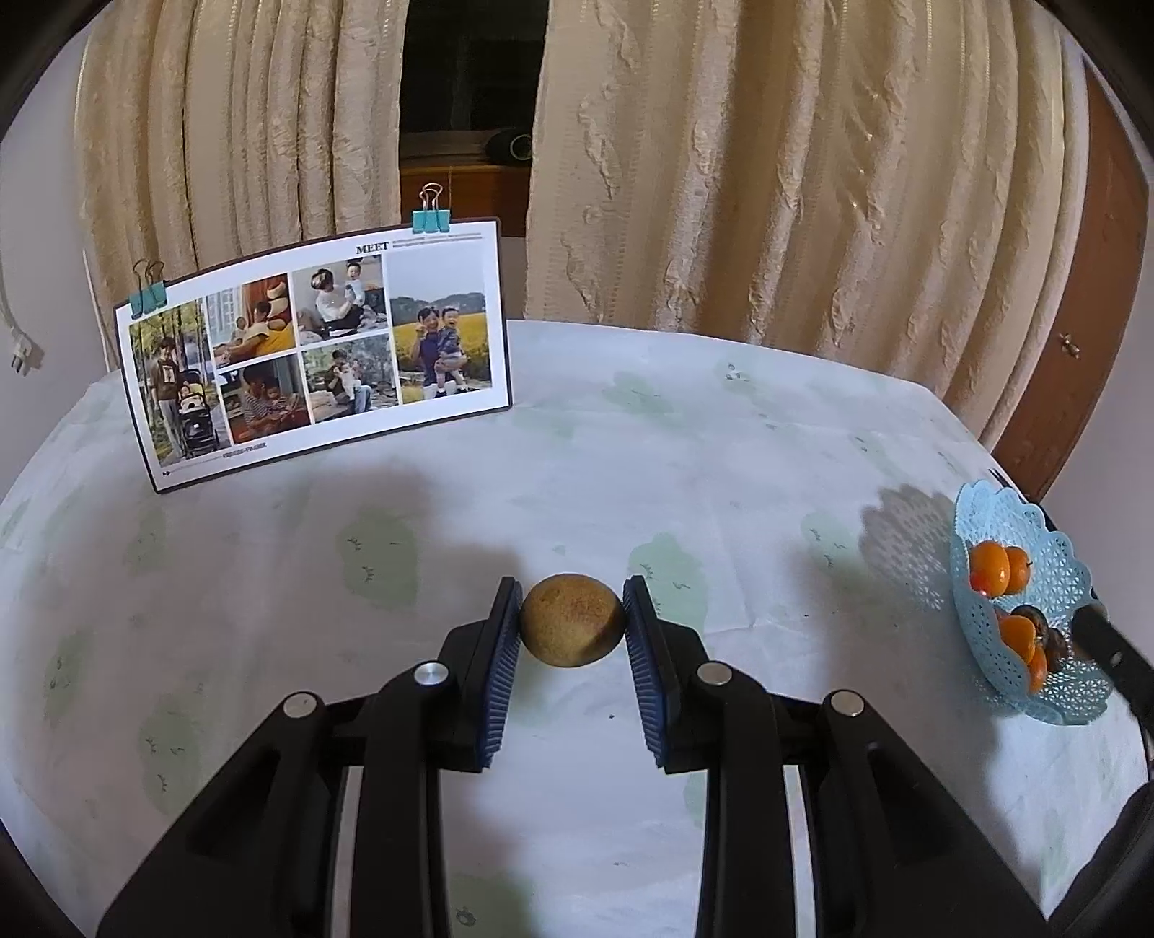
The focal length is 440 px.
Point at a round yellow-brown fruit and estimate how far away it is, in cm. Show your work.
Position in the image: (570, 617)
Endpoints: (572, 573), (572, 667)
Size in pixels = 667 - 573 = 94 px
Actual size: about 2.5 cm
Distance from the camera = focal length * actual size / size in pixels = 440 * 2.5 / 94 = 11.7 cm
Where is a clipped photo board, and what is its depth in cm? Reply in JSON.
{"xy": [350, 337], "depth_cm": 25.9}
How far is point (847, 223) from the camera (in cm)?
49.4
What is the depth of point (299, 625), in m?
0.179
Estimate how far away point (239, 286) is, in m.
0.207
